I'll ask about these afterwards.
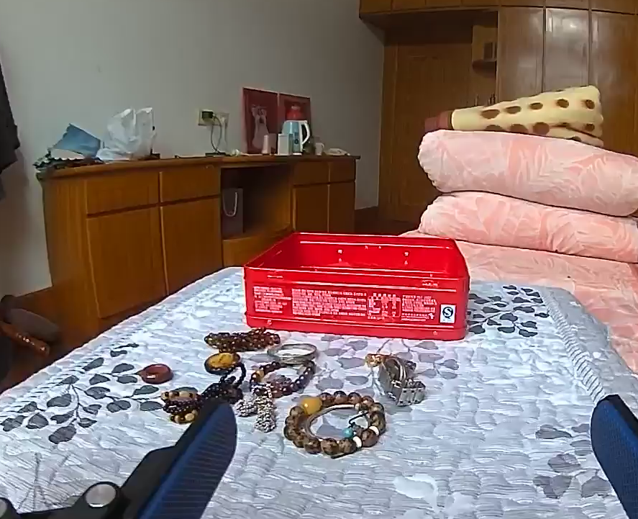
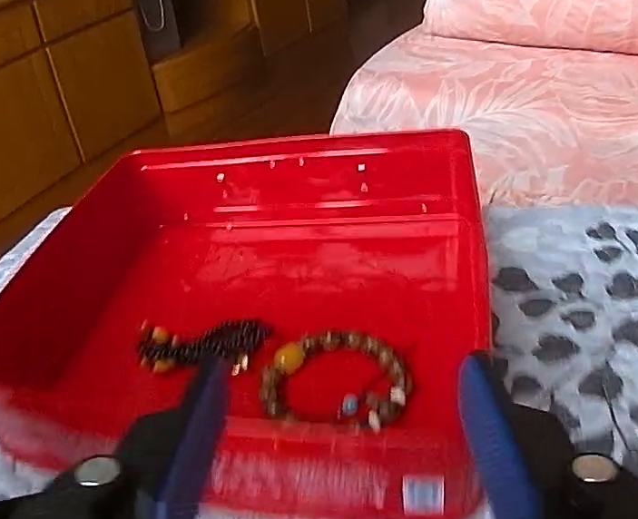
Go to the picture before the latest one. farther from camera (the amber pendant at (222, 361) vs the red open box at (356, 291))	red open box
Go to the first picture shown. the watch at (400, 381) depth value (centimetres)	36.1
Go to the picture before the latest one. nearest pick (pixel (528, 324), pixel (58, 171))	pixel (528, 324)
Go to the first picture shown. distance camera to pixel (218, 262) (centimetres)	219.5
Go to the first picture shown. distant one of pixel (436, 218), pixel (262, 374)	pixel (436, 218)
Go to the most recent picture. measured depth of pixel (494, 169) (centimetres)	68.1
